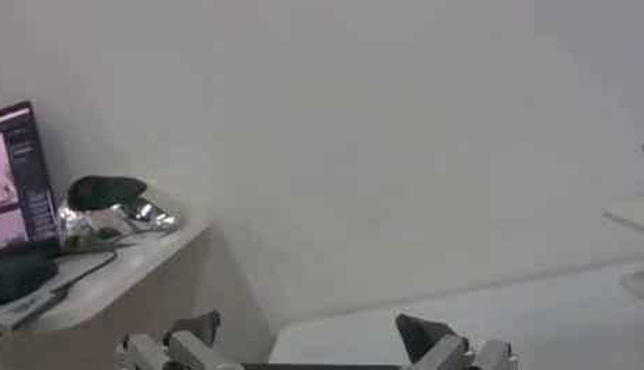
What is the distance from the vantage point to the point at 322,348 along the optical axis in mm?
633

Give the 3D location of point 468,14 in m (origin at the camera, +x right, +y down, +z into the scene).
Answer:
(0.198, -0.230, 0.644)

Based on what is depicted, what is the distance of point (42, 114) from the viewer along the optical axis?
738 millimetres

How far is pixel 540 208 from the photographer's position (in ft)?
2.216

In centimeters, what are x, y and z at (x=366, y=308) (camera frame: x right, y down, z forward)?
(7.0, 19.9, 73.1)

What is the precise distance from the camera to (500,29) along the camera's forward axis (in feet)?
2.111

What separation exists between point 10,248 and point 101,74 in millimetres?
331

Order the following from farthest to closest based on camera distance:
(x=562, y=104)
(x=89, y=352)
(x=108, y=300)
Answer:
(x=89, y=352) > (x=562, y=104) > (x=108, y=300)

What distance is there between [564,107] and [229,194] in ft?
1.647

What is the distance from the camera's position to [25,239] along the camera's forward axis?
2.354 feet

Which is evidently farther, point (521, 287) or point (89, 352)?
point (89, 352)

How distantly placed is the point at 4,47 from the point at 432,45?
68.0cm

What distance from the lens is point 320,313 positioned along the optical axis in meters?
0.741

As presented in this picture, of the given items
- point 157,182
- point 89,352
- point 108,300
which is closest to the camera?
point 108,300

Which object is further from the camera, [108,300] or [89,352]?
[89,352]

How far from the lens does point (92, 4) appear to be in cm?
69.7

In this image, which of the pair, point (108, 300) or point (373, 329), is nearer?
point (108, 300)

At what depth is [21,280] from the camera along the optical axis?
0.499 metres

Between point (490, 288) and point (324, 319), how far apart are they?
0.256 m

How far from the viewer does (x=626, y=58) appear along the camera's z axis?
63.0cm

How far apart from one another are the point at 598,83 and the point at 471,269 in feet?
1.006

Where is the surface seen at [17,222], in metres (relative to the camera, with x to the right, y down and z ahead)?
(-0.507, 0.061, 0.720)

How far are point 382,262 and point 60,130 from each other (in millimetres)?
575
